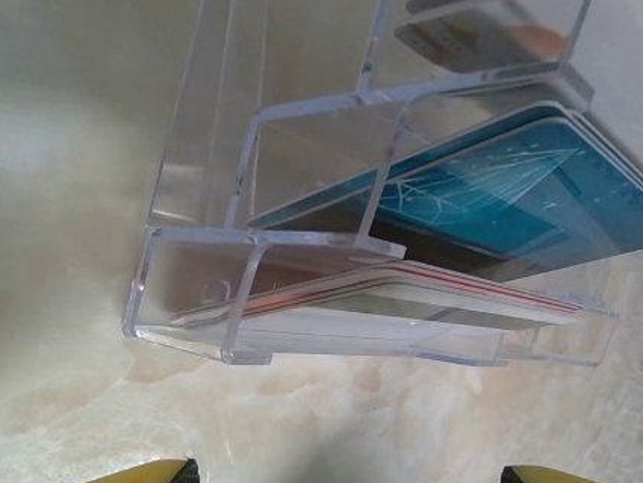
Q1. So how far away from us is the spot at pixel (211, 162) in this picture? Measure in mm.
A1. Somewhere near 126 millimeters.

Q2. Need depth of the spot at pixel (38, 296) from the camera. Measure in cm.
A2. The depth is 10.6 centimeters.

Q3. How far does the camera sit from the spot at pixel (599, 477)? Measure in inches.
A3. Its depth is about 15.6 inches.

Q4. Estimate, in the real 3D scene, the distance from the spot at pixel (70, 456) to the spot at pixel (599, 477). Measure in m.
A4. Estimated: 0.392 meters.

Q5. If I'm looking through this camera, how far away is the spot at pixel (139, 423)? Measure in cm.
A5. Somewhere near 12.6 centimeters.

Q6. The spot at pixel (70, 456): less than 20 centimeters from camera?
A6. Yes.

